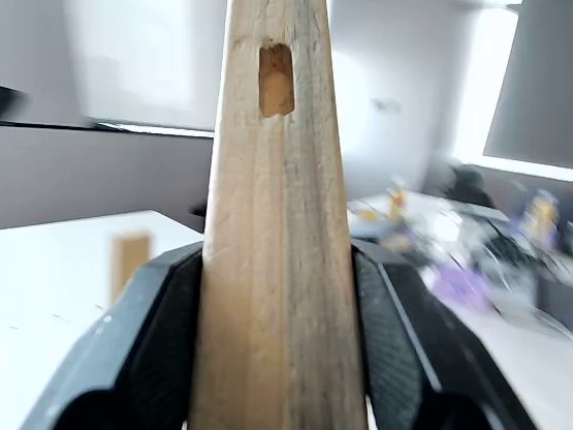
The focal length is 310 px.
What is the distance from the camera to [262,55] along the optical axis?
0.108 m

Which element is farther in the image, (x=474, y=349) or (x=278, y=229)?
(x=278, y=229)

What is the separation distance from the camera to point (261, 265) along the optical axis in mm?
80

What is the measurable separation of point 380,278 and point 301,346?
0.024m

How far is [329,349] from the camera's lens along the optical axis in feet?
0.235

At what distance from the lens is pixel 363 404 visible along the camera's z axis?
0.223ft

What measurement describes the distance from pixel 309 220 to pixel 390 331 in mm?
35

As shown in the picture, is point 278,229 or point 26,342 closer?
point 278,229

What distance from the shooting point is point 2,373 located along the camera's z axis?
0.370 m

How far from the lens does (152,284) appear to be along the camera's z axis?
0.066 m

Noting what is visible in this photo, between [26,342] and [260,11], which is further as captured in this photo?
[26,342]

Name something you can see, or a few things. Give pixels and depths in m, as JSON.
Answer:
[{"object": "loose leg", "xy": [280, 223], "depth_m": 0.085}]

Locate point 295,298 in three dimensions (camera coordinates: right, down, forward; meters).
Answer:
(0.002, 0.021, 0.076)

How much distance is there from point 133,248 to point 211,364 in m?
0.226

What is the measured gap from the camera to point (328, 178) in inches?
3.61

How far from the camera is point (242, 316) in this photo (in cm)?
7.5

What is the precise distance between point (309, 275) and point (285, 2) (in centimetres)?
9.7

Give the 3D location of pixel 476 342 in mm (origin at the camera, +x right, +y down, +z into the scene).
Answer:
(35, 23, 56)
